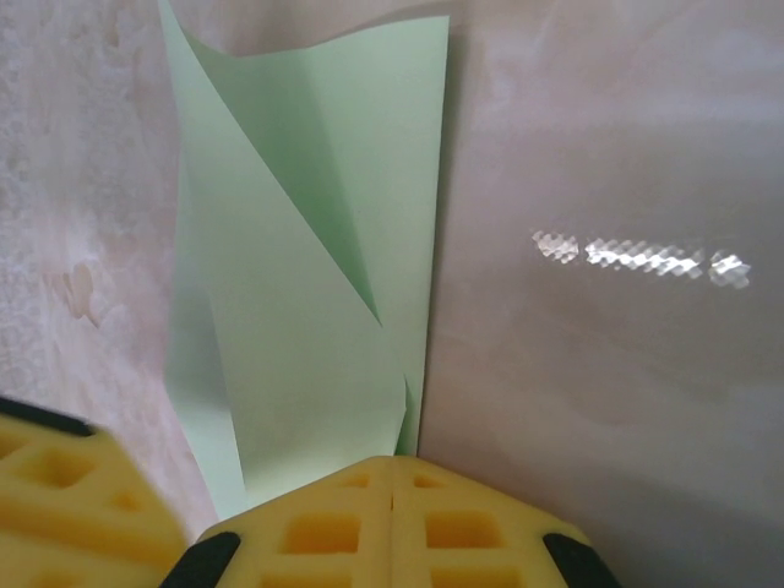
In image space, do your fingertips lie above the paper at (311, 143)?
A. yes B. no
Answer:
B
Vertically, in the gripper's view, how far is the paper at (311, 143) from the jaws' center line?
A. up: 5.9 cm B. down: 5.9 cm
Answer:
A
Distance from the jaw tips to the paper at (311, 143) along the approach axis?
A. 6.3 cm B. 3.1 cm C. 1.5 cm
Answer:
B
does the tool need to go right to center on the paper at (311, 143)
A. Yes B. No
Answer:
B
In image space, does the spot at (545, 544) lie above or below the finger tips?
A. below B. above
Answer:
A
